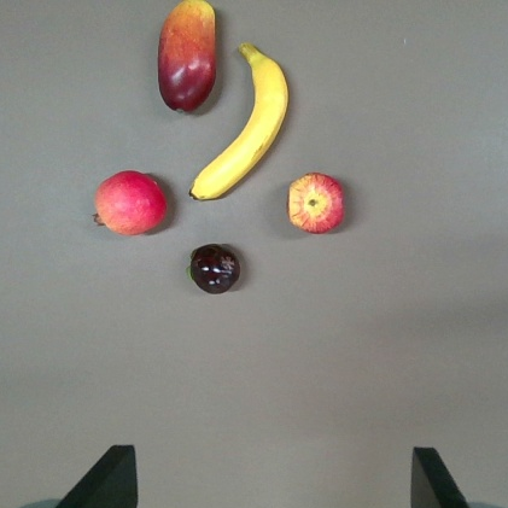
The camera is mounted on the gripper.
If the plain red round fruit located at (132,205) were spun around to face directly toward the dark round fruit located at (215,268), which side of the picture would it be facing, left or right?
right
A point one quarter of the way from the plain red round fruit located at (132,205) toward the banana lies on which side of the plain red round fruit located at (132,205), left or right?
right
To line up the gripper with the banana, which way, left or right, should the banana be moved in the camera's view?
right
